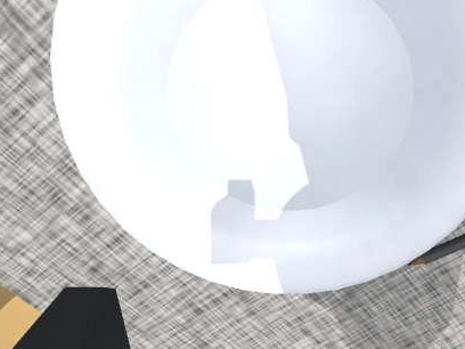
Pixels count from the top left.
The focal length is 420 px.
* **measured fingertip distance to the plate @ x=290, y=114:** 0.135 m.
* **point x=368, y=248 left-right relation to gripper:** Right.
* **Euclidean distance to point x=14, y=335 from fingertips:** 0.285 m.
